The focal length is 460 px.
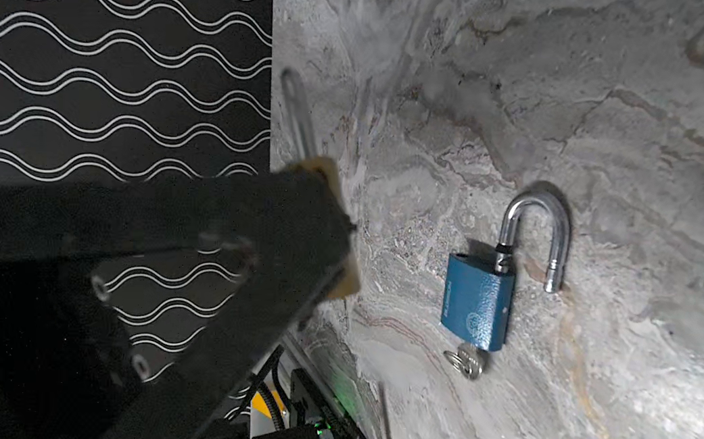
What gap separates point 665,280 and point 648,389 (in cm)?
3.5

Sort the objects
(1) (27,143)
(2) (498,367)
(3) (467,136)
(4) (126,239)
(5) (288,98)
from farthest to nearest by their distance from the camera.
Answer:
(1) (27,143) > (5) (288,98) > (3) (467,136) > (2) (498,367) > (4) (126,239)

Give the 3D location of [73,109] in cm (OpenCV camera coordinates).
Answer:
(-28.9, -10.5, 53.1)

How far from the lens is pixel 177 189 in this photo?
0.262ft

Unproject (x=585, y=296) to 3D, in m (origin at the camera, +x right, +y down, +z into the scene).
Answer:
(0.090, 0.028, 0.162)

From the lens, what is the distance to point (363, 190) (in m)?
0.334

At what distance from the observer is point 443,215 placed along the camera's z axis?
0.246 m

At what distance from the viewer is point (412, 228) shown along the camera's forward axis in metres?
0.275

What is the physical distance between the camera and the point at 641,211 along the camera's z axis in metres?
0.143

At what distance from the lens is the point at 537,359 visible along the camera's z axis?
0.183m

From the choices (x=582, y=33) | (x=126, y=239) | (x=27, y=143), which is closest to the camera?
(x=126, y=239)

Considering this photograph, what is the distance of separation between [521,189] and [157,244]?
0.159m

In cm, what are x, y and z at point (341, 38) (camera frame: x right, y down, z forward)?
(-0.5, -12.7, 36.3)

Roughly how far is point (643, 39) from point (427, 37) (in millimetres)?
132

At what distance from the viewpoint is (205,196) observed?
8.0cm

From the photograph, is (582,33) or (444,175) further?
(444,175)

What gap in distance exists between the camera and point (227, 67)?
58.7 cm

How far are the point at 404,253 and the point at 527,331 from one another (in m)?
0.107

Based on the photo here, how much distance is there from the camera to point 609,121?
0.511ft

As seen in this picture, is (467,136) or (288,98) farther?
(288,98)

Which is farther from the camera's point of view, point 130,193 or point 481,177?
point 481,177

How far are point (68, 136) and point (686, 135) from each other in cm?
56.8

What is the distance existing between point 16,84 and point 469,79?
483 millimetres
